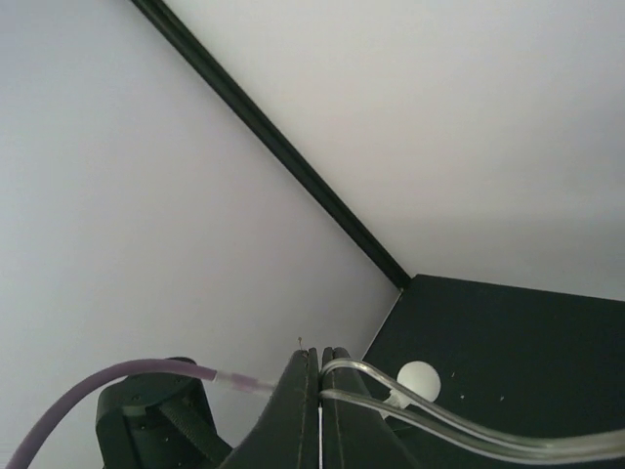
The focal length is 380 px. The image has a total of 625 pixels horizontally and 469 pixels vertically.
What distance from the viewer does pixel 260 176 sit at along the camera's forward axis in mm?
708

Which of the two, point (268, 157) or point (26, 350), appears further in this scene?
point (268, 157)

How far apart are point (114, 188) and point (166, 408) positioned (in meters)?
0.440

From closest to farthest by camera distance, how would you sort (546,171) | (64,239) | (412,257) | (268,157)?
(546,171), (64,239), (268,157), (412,257)

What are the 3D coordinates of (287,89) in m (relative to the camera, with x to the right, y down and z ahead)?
(-0.032, -0.222, 0.580)

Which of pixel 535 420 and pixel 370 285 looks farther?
pixel 370 285

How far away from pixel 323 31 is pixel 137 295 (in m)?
0.470

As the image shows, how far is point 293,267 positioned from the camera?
29.42 inches

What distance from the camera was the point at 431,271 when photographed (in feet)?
2.567

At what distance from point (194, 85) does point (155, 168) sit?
6.21 inches

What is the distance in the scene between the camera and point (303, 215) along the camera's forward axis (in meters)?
0.757

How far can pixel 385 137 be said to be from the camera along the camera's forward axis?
0.535 metres

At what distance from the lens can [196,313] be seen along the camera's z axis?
653mm

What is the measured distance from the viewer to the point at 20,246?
0.525 metres

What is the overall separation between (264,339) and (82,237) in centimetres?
35.3

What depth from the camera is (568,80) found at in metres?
0.331

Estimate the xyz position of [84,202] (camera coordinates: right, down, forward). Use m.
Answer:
(-0.333, -0.049, 0.563)

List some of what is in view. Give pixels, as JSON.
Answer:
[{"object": "white bulb", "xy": [420, 379]}, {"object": "thin clear light strand", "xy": [469, 423]}]
